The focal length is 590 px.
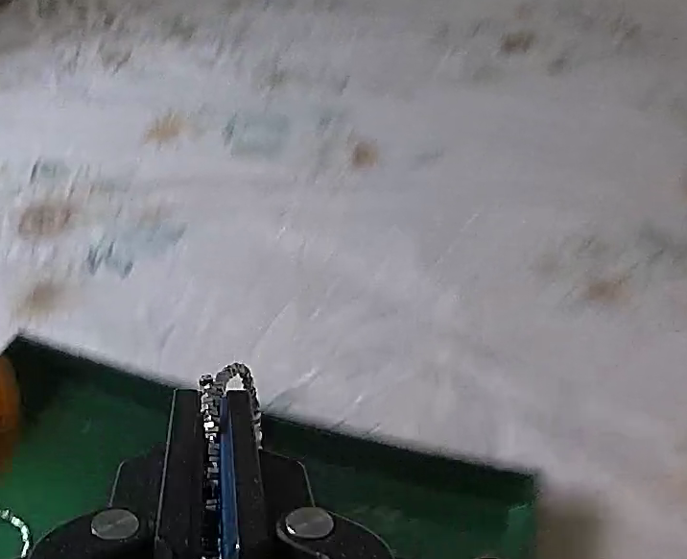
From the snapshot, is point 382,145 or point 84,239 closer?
point 84,239

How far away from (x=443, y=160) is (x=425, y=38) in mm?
400

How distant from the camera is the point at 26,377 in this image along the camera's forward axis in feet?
1.032

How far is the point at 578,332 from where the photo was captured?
14.57 inches

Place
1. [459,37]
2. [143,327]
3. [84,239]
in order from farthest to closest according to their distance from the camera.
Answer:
[459,37] > [84,239] > [143,327]

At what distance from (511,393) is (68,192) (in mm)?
413

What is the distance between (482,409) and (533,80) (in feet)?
1.800

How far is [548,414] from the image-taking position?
0.320 meters

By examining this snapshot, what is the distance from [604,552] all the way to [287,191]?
36.9 centimetres

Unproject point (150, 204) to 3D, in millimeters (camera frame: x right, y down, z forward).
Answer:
(-163, -64, 481)

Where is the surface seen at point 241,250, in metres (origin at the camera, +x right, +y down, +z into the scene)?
(-0.075, -0.022, 0.433)

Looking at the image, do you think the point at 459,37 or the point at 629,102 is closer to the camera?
the point at 629,102

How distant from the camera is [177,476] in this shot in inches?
3.56

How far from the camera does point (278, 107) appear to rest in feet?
2.100

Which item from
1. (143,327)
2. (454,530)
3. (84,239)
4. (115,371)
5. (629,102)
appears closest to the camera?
(454,530)

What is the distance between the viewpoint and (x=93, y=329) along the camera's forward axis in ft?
1.189

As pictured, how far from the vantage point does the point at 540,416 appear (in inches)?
12.57

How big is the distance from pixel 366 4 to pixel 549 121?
0.544 metres

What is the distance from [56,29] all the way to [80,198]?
2.423 ft

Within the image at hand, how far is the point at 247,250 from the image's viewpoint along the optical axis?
0.434 metres

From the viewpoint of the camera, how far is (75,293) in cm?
39.1

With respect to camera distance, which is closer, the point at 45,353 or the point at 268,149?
the point at 45,353

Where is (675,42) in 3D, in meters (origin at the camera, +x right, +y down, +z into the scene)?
(0.628, -0.404, 0.894)
